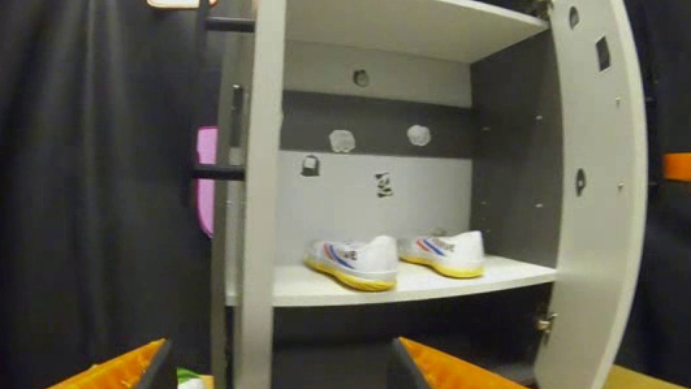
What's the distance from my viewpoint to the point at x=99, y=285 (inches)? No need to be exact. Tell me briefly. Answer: It's 31 inches away.
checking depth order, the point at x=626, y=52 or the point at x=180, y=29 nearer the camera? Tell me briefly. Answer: The point at x=626, y=52 is nearer the lens.
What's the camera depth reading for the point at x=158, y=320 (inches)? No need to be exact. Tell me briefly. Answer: Somewhere near 33 inches.
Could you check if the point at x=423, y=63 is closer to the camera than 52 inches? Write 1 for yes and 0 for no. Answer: 1
